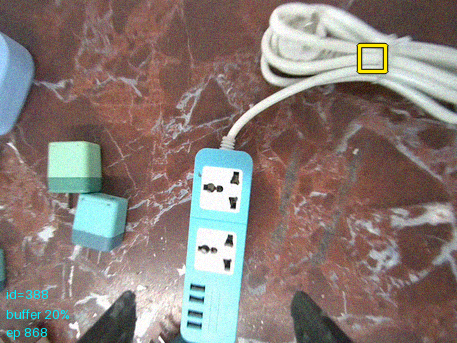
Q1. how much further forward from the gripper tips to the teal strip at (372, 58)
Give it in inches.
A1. approximately 4.8 inches

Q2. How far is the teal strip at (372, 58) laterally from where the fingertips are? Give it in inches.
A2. right 5.0 inches

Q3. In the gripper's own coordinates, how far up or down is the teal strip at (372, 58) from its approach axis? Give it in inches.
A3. up 3.7 inches

